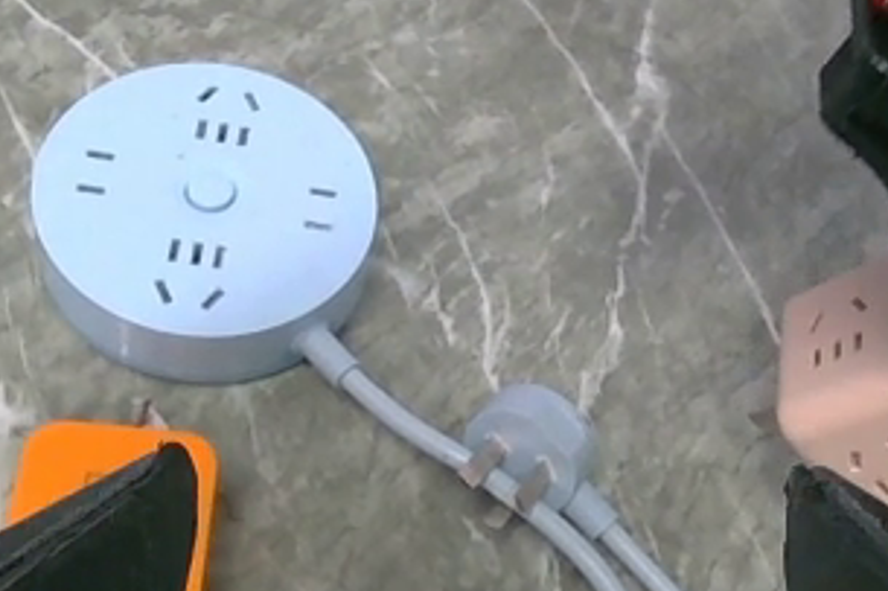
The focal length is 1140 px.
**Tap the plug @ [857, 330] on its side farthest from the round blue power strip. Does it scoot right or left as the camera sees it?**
left

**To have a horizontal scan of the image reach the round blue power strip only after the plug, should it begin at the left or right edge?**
right

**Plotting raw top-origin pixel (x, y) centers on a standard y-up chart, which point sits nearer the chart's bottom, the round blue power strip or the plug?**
the round blue power strip

